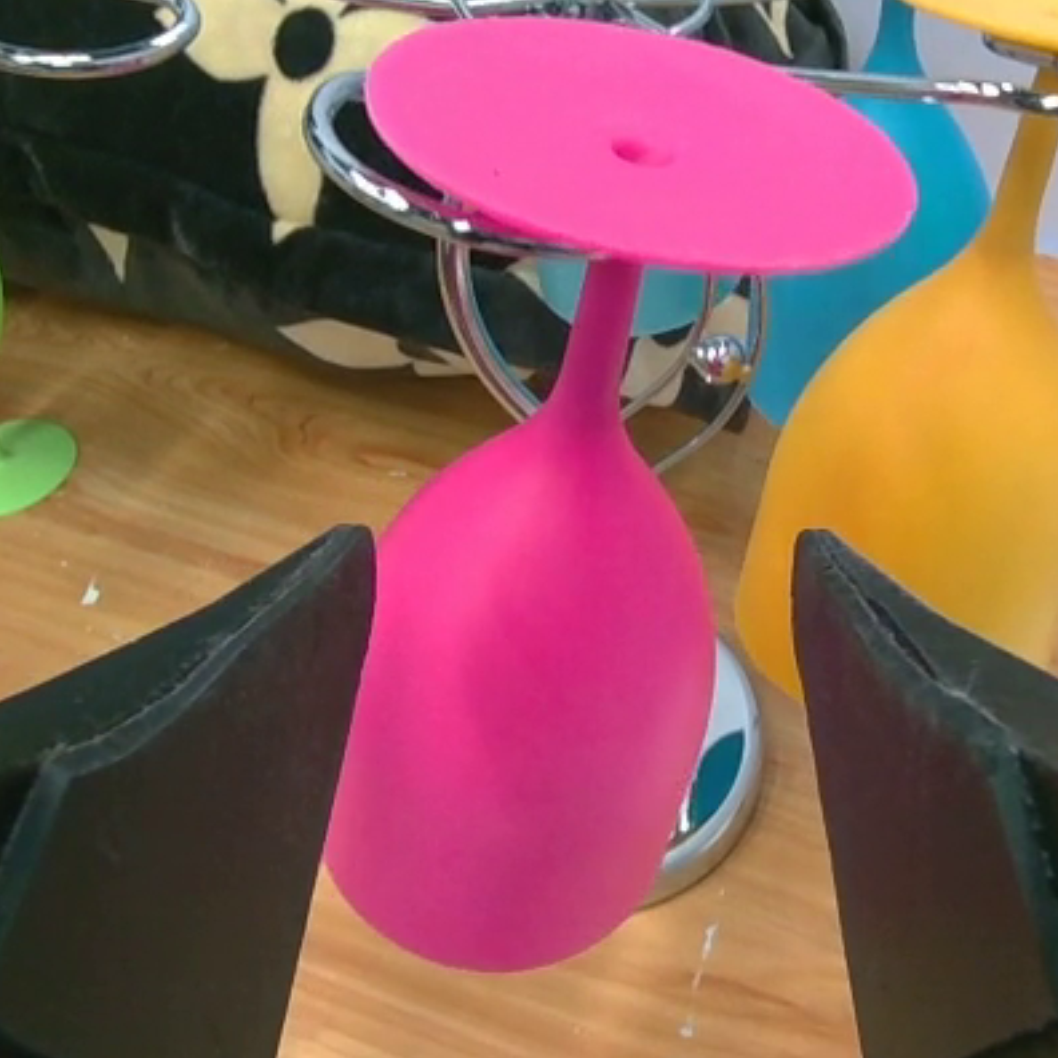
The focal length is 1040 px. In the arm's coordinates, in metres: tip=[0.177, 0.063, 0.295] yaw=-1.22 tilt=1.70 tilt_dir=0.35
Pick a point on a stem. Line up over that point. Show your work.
Stem: at (1011, 236)
Where the gripper would land: (583, 712)
Gap right in the image ≈ 0.089 m
Gap up in the image ≈ 0.094 m
Image right, in the arm's axes = (cos(yaw), sin(yaw)) = (cos(-1.22), sin(-1.22)) = (0.344, -0.939)
Image up, in the arm's axes = (-sin(yaw), cos(yaw)) = (0.939, 0.344)
Move = gap right × image right + gap up × image up = 0.089 × (0.344, -0.939) + 0.094 × (0.939, 0.344) = (0.119, -0.051) m
Goal = tip + move = (0.177, 0.063) + (0.119, -0.051) = (0.296, 0.012) m
Length of the move = √(0.119² + (-0.051)²) = 0.129 m
Lined up already (within 0.02 m)? 0.129 ≥ 0.02, so no
